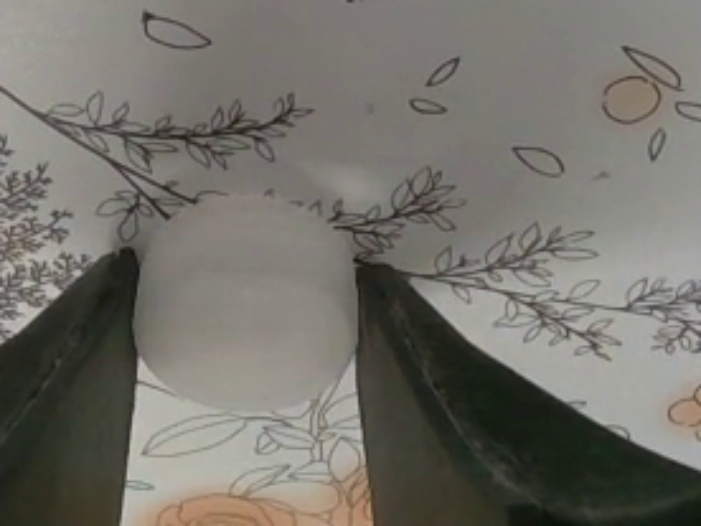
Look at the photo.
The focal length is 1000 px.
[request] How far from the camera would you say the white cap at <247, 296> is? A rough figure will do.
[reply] The camera is 5 inches from the white cap at <247, 296>.
